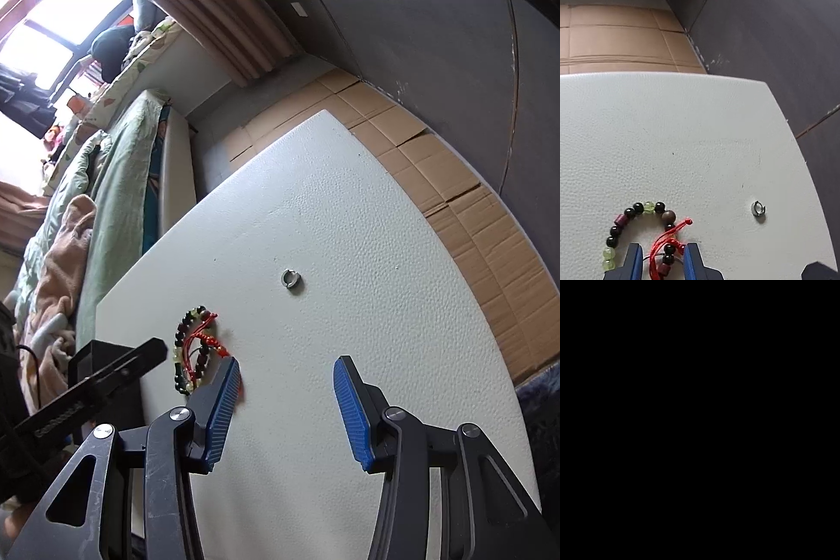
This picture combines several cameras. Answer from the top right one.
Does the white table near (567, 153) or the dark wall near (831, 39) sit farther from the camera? dark wall
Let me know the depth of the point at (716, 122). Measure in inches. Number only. 8.5
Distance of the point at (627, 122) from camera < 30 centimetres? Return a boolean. True
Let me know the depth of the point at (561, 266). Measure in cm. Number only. 10.4
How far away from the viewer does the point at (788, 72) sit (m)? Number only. 0.650
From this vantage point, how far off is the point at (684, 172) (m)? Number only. 0.175
